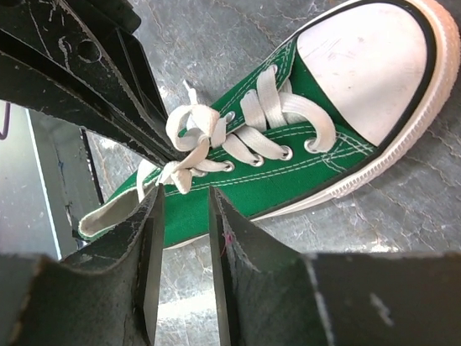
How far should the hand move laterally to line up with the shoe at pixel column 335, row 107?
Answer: 7.4 centimeters right
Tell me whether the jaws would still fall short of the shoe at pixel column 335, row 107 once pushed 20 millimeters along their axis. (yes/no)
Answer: Yes
